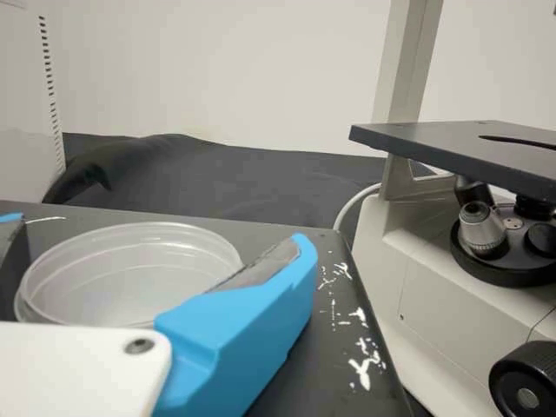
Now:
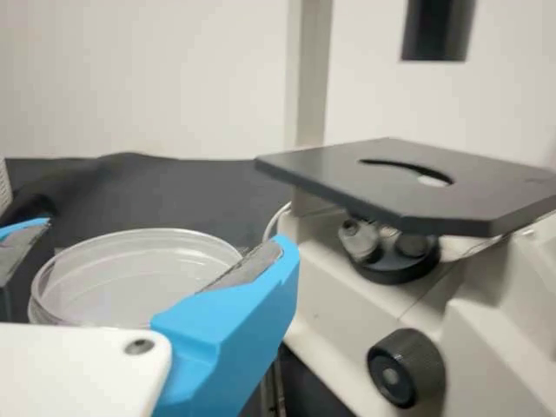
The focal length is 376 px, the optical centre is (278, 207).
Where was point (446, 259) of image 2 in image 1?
out of view
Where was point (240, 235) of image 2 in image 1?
[295, 224]
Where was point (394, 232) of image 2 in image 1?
[521, 224]
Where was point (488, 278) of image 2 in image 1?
out of view
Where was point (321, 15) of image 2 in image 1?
out of view
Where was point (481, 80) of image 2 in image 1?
out of view
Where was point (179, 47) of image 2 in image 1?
out of view
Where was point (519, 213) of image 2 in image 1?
out of view
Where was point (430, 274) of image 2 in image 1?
out of view
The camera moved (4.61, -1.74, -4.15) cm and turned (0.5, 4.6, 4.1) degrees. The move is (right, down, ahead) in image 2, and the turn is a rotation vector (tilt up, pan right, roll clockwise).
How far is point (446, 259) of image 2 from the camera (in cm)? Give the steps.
Match in image 1: out of view, so can't triangulate
Depth ≈ 29.9 cm
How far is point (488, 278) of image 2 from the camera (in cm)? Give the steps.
Match in image 1: out of view, so can't triangulate
Depth ≈ 23.8 cm
